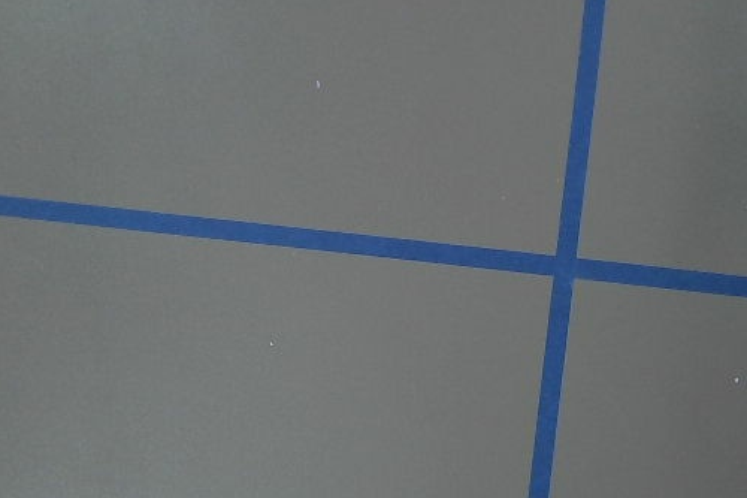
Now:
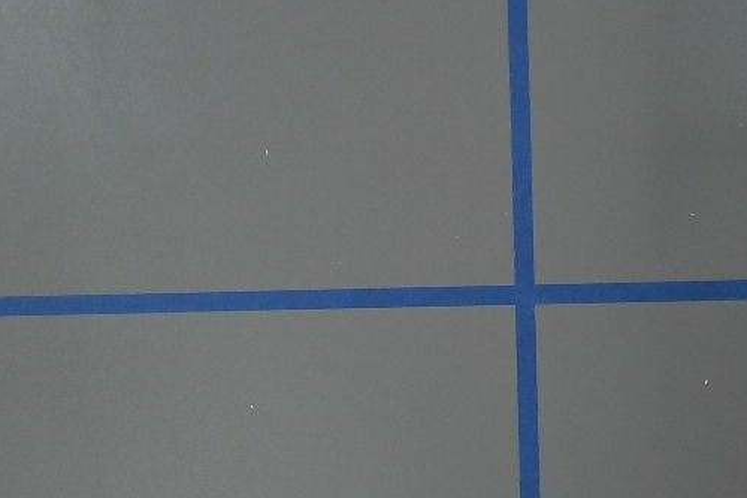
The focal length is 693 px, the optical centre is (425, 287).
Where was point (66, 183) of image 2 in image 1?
[107, 89]
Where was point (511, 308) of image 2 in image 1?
[549, 279]
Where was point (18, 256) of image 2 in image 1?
[49, 158]
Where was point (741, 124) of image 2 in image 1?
out of view
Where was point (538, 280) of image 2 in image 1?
[580, 254]
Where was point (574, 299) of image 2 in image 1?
[614, 278]
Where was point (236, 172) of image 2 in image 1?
[284, 101]
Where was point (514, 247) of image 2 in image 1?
[561, 217]
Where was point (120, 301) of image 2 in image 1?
[149, 218]
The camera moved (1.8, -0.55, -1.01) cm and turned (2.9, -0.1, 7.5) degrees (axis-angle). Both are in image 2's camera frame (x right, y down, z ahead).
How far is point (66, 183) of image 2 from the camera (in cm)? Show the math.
Same point in image 1: (107, 89)
Lens distortion: small
With the camera's turn undone = (107, 89) rotated by (-2.9, 0.1, -7.5) degrees = (92, 169)
Parallax in x = 92 − 66 = 26 px
Pixels from centre = 92 − 425 = -333 px
Depth = (focal length × move right − pixels from centre × move ahead) ÷ parallax = (693 × 1.8 − (-333) × (-1.01)) ÷ 26 = (1247.4 − 336.33) ÷ 26 = 911.07 ÷ 26 = 35.0 cm
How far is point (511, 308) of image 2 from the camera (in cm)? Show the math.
Same point in image 1: (549, 279)
Lens distortion: small
With the camera's turn undone = (549, 279) rotated by (-2.9, 0.1, -7.5) degrees = (550, 298)
Parallax in x = 550 − 511 = 39 px
Pixels from centre = 550 − 425 = 125 px
Depth = (focal length × move right − pixels from centre × move ahead) ÷ parallax = (693 × 1.8 − 125 × (-1.01)) ÷ 39 = (1247.4 − (-126.25)) ÷ 39 = 1373.65 ÷ 39 = 35.2 cm
